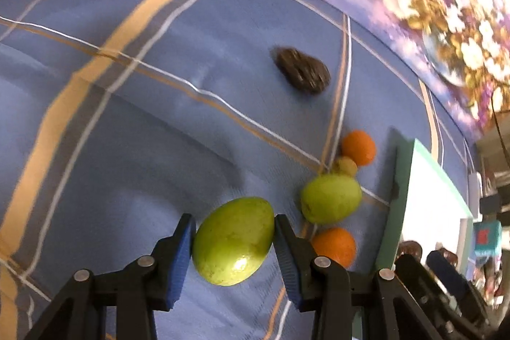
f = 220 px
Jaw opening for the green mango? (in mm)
36
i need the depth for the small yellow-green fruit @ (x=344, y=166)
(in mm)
168
